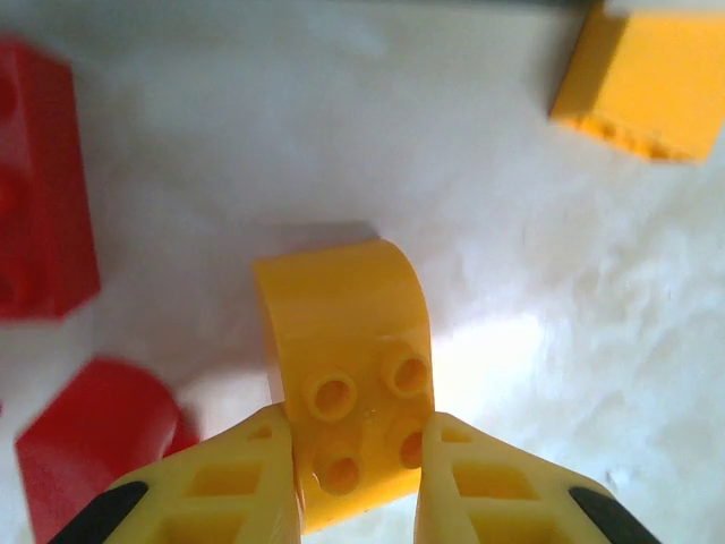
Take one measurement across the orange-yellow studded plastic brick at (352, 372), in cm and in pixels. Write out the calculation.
Actual size: about 5.3 cm
Edges: (331, 249), (375, 506)
Size in the image = sqrt((375 - 331)^2 + (506 - 249)^2) = 261 px
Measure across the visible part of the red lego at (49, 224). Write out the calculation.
Actual size: about 4.7 cm
Edges: (49, 58), (49, 317)
Size in the image = 317 - 58 = 259 px
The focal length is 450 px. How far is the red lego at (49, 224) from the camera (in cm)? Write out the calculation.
Distance = focal length * actual size / size in the image = 450 * 4.7 / 259 = 8.2 cm
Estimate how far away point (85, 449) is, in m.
0.079
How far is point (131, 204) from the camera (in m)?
0.095
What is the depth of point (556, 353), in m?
0.121
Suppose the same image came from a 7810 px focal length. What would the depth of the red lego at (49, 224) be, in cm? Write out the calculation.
Distance = focal length * actual size / size in the image = 7810 * 4.7 / 259 = 141.7 cm
